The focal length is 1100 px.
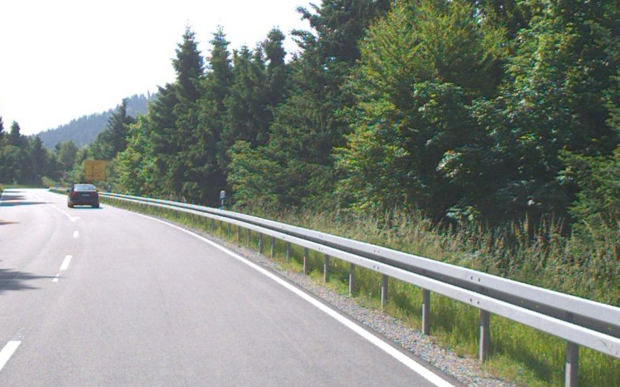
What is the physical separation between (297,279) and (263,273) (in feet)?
3.39

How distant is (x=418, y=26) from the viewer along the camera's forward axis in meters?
34.0

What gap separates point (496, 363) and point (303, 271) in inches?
418

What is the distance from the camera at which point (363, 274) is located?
15704mm

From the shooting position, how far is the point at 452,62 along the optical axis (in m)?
32.2

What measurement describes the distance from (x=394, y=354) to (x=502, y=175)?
1959 centimetres

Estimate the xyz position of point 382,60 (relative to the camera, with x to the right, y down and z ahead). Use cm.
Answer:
(223, -394, 3437)

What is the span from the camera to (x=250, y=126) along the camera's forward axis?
71838 millimetres

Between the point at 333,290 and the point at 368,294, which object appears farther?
the point at 333,290

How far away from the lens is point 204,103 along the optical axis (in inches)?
3072

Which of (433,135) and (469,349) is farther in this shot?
(433,135)

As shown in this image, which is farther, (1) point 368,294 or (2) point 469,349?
(1) point 368,294

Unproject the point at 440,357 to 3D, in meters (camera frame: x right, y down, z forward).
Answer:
(1.17, 1.42, 10.15)

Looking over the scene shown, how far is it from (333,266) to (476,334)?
752 centimetres

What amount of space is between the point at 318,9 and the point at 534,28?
2180 centimetres

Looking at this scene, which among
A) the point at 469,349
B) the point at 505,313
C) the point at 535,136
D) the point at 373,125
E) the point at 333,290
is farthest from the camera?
the point at 373,125

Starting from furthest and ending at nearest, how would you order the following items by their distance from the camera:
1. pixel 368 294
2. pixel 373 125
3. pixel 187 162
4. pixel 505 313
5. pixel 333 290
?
pixel 187 162 → pixel 373 125 → pixel 333 290 → pixel 368 294 → pixel 505 313

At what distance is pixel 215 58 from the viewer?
79521mm

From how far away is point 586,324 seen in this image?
310 inches

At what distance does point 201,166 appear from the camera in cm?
7670

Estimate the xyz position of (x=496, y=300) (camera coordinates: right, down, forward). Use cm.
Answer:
(159, 87, 960)

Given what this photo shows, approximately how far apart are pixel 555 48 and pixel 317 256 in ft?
47.5

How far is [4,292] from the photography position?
15.3 m
